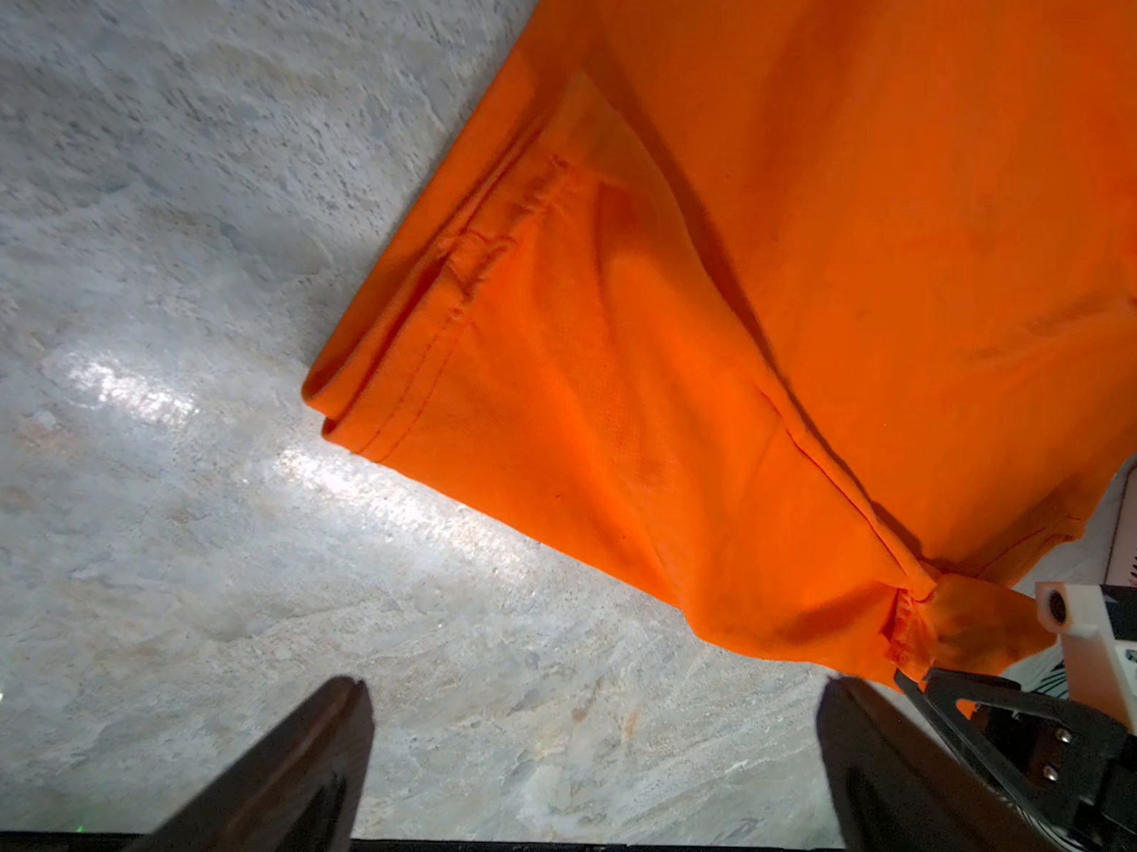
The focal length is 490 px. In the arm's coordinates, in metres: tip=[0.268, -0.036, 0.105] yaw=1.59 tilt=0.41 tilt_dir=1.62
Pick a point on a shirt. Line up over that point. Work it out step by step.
Shirt: pixel (773, 287)
Where the gripper would land: (490, 465)
Error right in the image ≈ 0.113 m
Error up in the image ≈ 0.050 m
Image right, in the arm's axes = (cos(yaw), sin(yaw)) = (cos(1.59), sin(1.59)) = (-0.019, 1.000)
Image up, in the arm's axes = (-sin(yaw), cos(yaw)) = (-1.000, -0.019)
Move = error right * image right + error up * image up = 0.113 * (-0.019, 1.000) + 0.050 * (-1.000, -0.019) = (-0.052, 0.112) m
New position = tip + move = (0.268, -0.036) + (-0.052, 0.112) = (0.216, 0.076) m
Distance to move = sqrt((-0.052)^2 + 0.112^2) = 0.123 m
Lined up before the move (within 0.02 m)? 0.123 >= 0.02, so no
